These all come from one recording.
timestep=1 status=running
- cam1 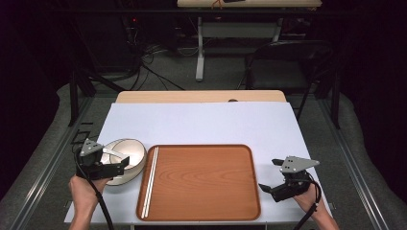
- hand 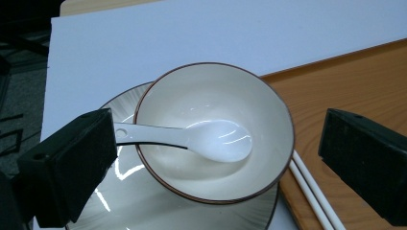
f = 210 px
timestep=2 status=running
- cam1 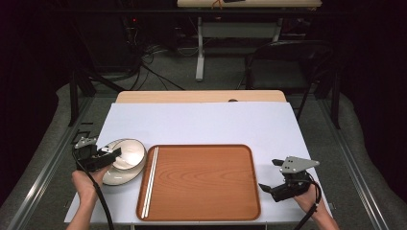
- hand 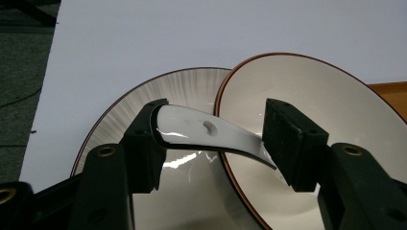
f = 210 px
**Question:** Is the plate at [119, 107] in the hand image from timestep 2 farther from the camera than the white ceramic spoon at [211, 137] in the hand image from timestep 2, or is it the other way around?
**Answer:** Looks like the plate.

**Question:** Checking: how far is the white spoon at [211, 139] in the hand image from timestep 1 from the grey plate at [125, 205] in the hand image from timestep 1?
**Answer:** Roughly 9.4 cm.

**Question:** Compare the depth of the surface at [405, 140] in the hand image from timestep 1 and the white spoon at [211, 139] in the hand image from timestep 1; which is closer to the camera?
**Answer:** Going with the surface at [405, 140] in the hand image from timestep 1.

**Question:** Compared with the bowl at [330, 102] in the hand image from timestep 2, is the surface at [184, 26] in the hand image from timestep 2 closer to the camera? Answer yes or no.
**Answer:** No.

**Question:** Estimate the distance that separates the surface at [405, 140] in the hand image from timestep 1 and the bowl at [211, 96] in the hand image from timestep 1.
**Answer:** Straight line: 14.3 cm.

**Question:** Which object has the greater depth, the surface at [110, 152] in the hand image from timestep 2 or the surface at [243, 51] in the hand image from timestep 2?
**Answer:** My answer is the surface at [243, 51] in the hand image from timestep 2.

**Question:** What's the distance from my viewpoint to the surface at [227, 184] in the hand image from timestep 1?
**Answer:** Depth: 17.6 cm.

